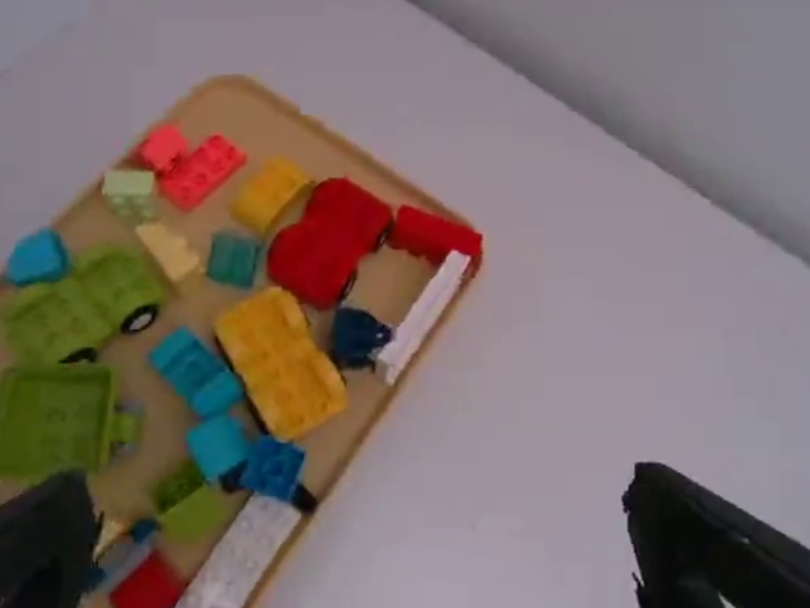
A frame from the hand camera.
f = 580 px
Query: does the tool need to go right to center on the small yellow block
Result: No.
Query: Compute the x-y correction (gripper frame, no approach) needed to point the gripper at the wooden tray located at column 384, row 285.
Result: Right: 0.7 in, then down: 4.6 in.
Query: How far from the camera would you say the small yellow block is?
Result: 16.8 in.
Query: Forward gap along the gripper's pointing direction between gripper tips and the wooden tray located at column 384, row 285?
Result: 12.5 in.
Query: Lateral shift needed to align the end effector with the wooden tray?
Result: Right: 0.7 in.
